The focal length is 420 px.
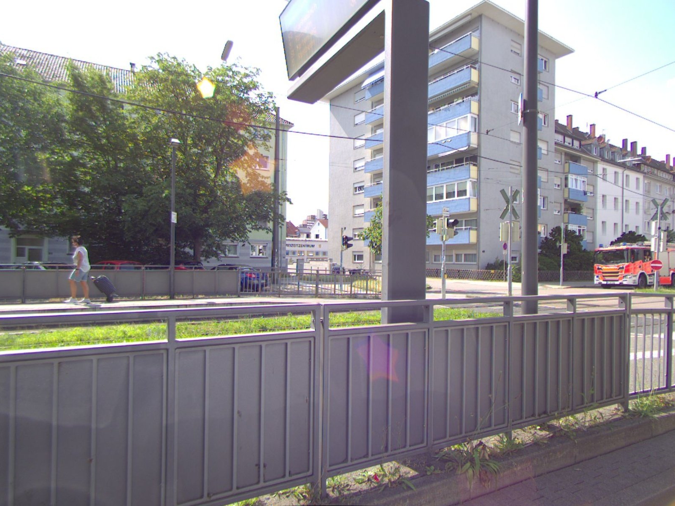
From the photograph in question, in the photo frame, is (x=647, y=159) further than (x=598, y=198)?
Yes

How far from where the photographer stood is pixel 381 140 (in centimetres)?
255

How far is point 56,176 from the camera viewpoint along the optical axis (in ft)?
64.7

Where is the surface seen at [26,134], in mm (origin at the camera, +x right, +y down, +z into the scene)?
(-14130, -5172, 18665)

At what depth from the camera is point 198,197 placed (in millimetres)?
25655

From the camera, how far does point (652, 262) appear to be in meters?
24.1

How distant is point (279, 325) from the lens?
350 inches

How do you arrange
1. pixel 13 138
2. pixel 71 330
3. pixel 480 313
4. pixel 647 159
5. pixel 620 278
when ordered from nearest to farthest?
pixel 71 330 < pixel 480 313 < pixel 13 138 < pixel 620 278 < pixel 647 159

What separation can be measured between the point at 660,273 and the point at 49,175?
3800 cm

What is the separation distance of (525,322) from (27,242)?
35.7 m

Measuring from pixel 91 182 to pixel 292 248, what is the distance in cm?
5054

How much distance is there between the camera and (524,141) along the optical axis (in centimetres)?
315

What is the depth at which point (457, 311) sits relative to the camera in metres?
11.6

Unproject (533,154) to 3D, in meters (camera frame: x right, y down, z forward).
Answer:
(1.46, -0.70, 3.13)

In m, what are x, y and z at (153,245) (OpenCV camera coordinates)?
(-10.71, -0.41, 23.99)

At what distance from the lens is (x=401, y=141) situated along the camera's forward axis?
2.57 meters

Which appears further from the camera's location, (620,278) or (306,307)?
(620,278)

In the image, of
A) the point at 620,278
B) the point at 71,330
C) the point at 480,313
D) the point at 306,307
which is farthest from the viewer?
the point at 620,278

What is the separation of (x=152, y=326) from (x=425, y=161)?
7015 mm

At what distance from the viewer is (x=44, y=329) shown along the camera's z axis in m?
7.87

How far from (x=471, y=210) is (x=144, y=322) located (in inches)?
1294

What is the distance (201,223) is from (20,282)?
43.7ft
